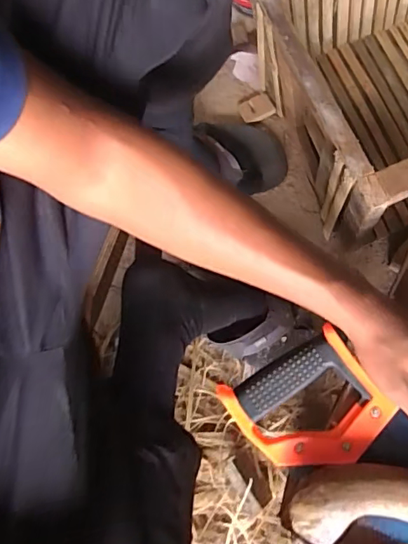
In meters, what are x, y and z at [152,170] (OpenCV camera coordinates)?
(-0.032, -0.072, 0.323)

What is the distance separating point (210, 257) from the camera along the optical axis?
0.38 metres

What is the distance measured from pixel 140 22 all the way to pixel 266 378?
0.33m

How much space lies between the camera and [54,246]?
1.345 feet

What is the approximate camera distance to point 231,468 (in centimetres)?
69.9

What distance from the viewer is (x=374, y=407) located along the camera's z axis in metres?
0.45

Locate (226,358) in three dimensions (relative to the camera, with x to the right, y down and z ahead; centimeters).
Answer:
(4.4, 11.4, 74.2)

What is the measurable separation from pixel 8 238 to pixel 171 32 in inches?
7.84

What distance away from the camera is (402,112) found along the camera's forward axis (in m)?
0.66

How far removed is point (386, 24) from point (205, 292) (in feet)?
1.67

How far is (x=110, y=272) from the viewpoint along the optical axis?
2.357 feet

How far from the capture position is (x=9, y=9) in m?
0.30

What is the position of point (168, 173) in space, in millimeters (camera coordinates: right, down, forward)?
(-22, -72, 328)

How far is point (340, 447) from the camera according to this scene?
452 millimetres

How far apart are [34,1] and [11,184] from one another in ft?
0.44

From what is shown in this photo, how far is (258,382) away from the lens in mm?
466
